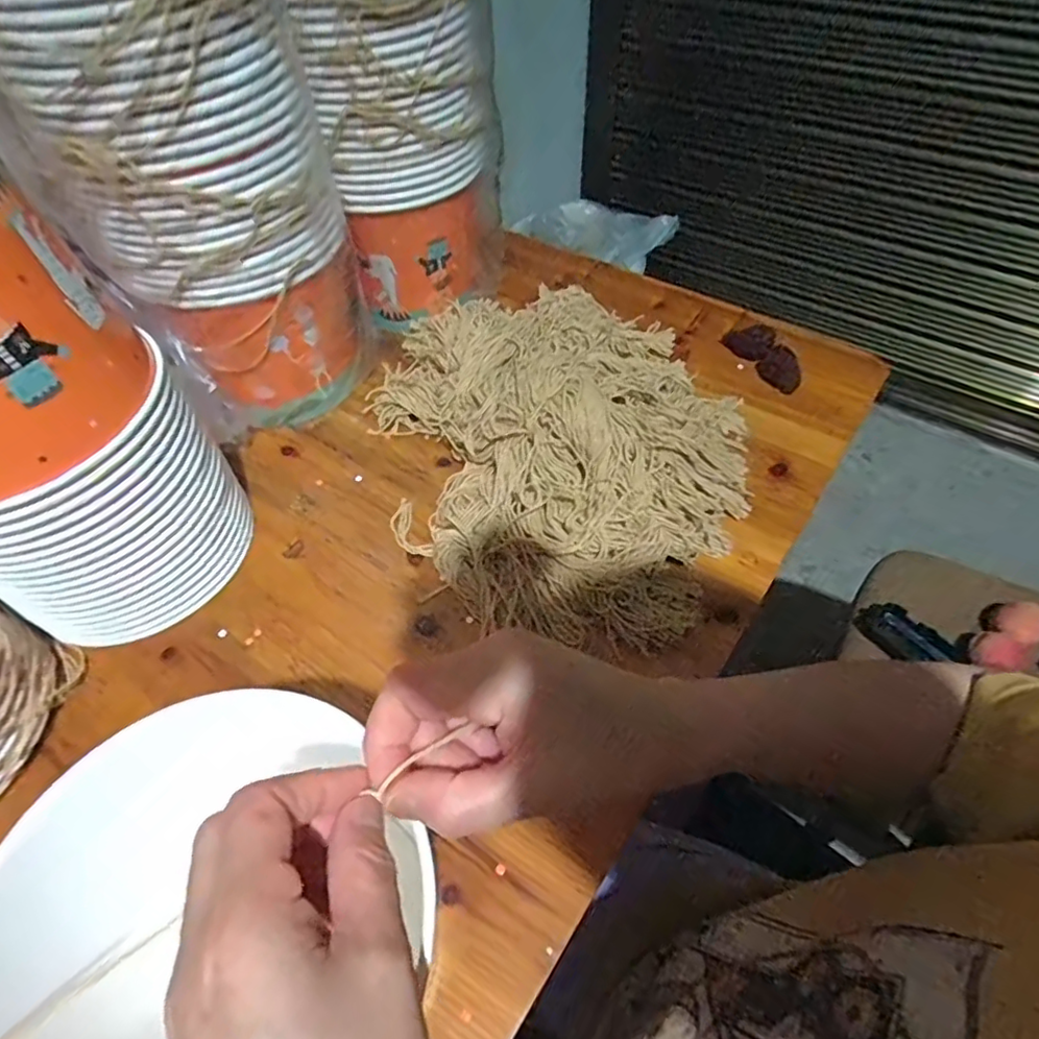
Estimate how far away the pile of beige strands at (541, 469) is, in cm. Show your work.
Edge pixels: (377, 428), (747, 428)
True size ≈ 29.4 cm
Size in pixels = 747 - 377 = 370 px
Focal length ≈ 600 px
Depth = focal length * true size / size in pixels = 600 * 29.4 / 370 = 47.7 cm
